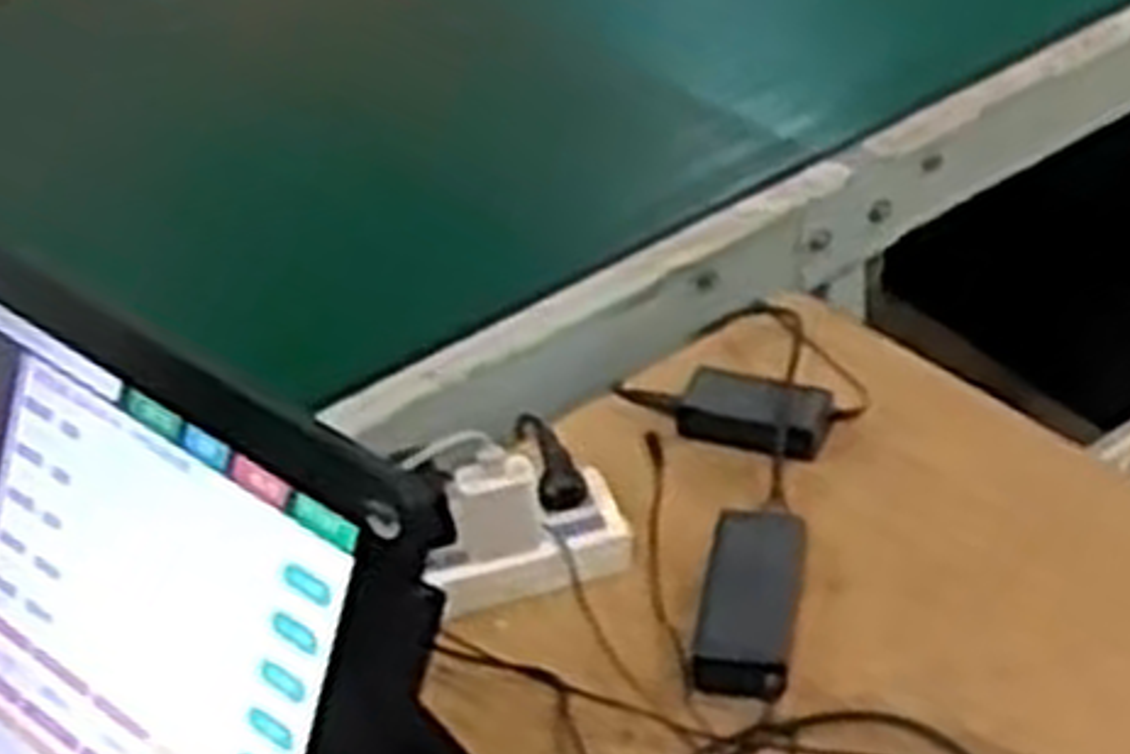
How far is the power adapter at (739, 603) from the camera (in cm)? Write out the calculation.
Edge pixels: (767, 502), (733, 698)
Real span ≈ 12.0 cm
Apparent span = √((767 − 733)² + (698 − 502)²) = 199 px
Focal length ≈ 1970 px
Distance from the camera = focal length × real span / apparent span = 1970 × 12.0 / 199 = 118.8 cm
